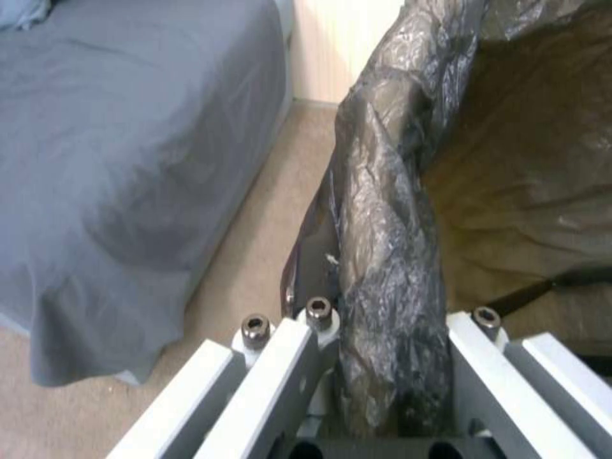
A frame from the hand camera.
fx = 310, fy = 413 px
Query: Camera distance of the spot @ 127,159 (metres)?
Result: 0.413 m
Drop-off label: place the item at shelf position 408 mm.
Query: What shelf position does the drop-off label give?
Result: The label gives a shelf position of 408 mm.
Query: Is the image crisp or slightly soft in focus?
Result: Slightly soft
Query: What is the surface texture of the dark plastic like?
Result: Crinkled and shiny
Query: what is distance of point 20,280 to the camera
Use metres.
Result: 0.327 m
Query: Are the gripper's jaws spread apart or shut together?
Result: Open, spread apart
